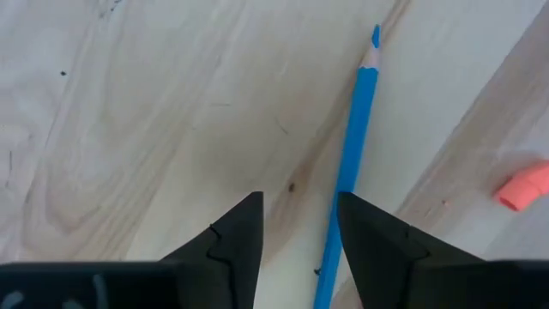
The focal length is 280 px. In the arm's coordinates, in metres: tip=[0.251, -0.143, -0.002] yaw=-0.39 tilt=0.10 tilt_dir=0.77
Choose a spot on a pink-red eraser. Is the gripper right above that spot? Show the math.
Pink-red eraser: pixel (523, 185)
Spot straight below the gripper: (300, 199)
Gap right in the image ~ 0.086 m
Gap up in the image ~ 0.008 m
Image right, in the arm's axes = (cos(yaw), sin(yaw)) = (cos(-0.39), sin(-0.39)) = (0.925, -0.380)
Image up, in the arm's axes = (-sin(yaw), cos(yaw)) = (0.380, 0.925)
Move = gap right * image right + gap up * image up = 0.086 * (0.925, -0.380) + 0.008 * (0.380, 0.925) = (0.083, -0.025) m
New position = tip + move = (0.251, -0.143) + (0.083, -0.025) = (0.334, -0.168) m
Length of the move = sqrt(0.083**2 + (-0.025)**2) = 0.087 m
Lined up (within 0.02 m)? 0.087 >= 0.02, so no
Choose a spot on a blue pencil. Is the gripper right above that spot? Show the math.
Blue pencil: pixel (351, 163)
Spot straight below the gripper: (300, 199)
Gap right in the image ~ 0.020 m
Gap up in the image ~ 0.016 m
Image right, in the arm's axes = (cos(yaw), sin(yaw)) = (cos(-0.39), sin(-0.39)) = (0.925, -0.380)
Image up, in the arm's axes = (-sin(yaw), cos(yaw)) = (0.380, 0.925)
Move = gap right * image right + gap up * image up = 0.020 * (0.925, -0.380) + 0.016 * (0.380, 0.925) = (0.025, 0.007) m
New position = tip + move = (0.251, -0.143) + (0.025, 0.007) = (0.276, -0.136) m
Length of the move = sqrt(0.025**2 + 0.007**2) = 0.026 m
Lined up (within 0.02 m)? 0.026 >= 0.02, so no
